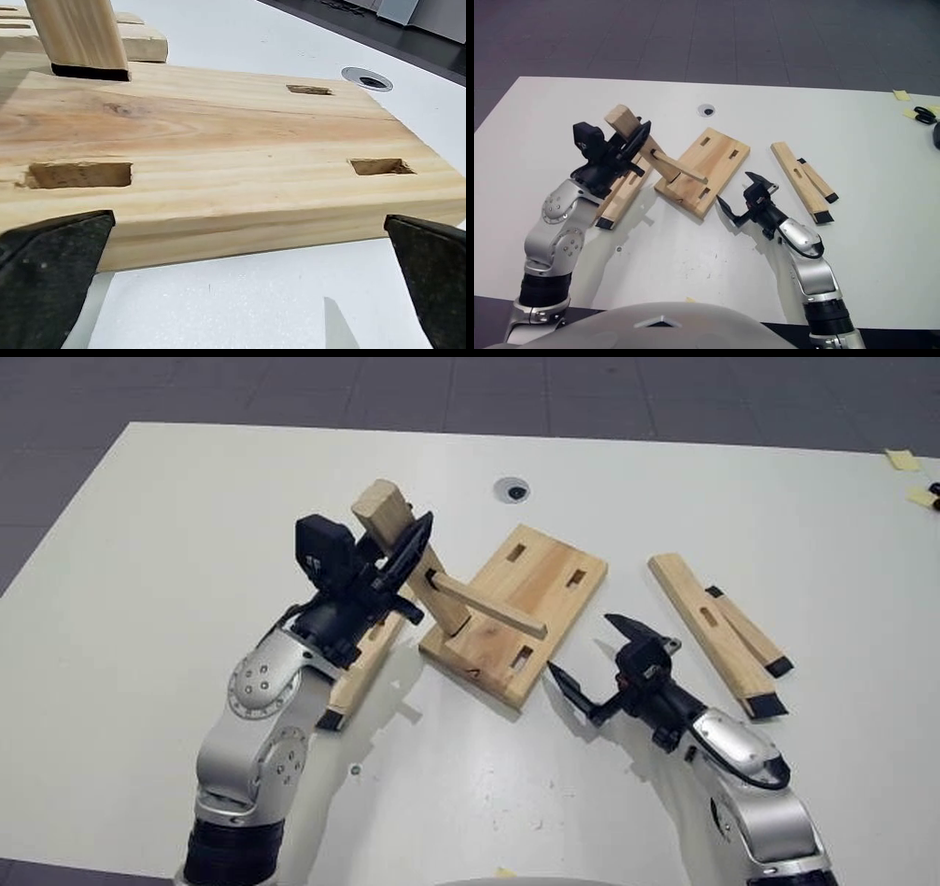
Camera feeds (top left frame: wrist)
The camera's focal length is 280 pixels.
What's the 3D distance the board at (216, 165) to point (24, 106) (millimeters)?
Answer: Roughly 88 mm
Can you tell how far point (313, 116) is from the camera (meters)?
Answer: Roughly 0.172 m
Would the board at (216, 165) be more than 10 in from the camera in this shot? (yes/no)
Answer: No
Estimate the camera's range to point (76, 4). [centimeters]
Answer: Roughly 13.9 cm
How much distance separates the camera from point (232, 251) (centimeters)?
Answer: Roughly 11.8 cm
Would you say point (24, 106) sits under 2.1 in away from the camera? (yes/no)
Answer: No
